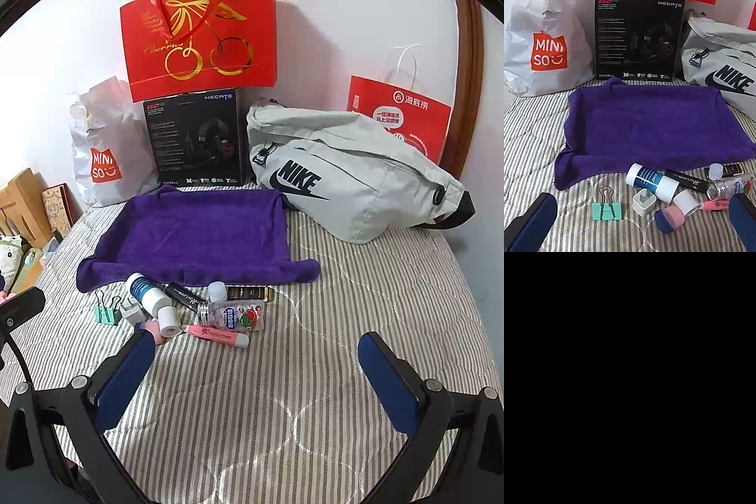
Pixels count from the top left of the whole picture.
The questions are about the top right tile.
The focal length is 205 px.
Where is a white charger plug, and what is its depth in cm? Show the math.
Position in the image: (644, 201)
Edges: (634, 210), (653, 194)
Size in pixels = √((653 - 634)² + (210 - 194)²) = 25 px
Actual size ≈ 3.5 cm
Distance from the camera = focal length · actual size / size in pixels = 205 · 3.5 / 25 = 28.7 cm
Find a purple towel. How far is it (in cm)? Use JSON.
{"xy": [653, 125], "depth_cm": 41.3}
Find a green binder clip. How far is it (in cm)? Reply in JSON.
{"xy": [607, 210], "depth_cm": 27.1}
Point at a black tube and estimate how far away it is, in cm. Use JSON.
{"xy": [685, 180], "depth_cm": 31.7}
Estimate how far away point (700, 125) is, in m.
0.423
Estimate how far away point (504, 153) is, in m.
0.339
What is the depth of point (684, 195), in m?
0.280
